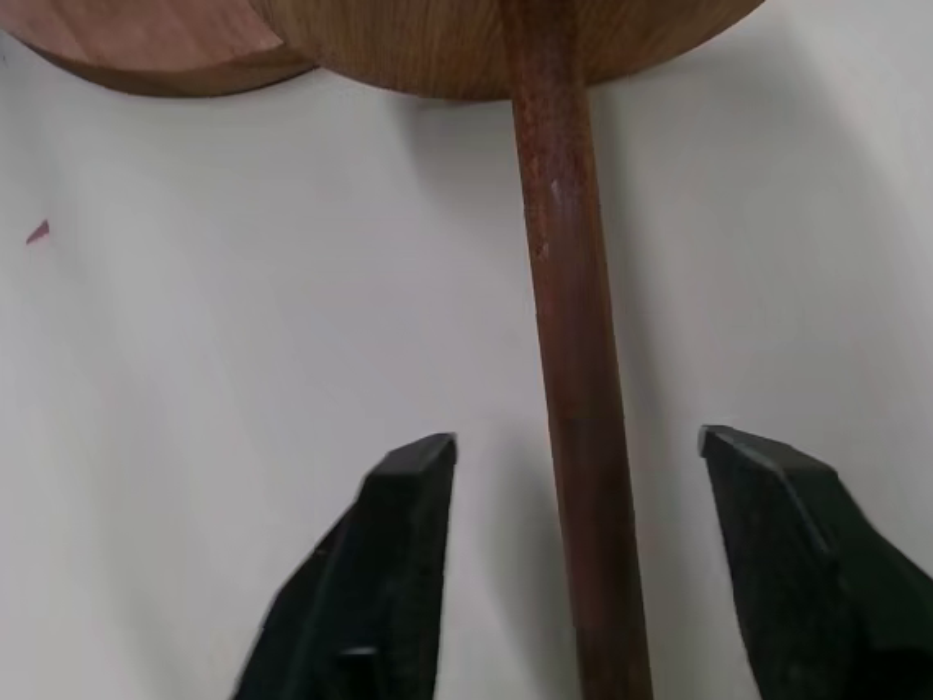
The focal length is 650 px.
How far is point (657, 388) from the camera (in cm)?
13.1
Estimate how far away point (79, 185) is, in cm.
15.1
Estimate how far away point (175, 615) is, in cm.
13.1
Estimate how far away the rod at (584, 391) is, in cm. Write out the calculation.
Real size ≈ 1.2 cm
Endpoints: (546, 396), (619, 387)
Apparent size = sqrt((619 - 546)^2 + (396 - 387)^2) = 74 px
Depth = focal length * real size / apparent size = 650 * 1.2 / 74 = 10.5 cm
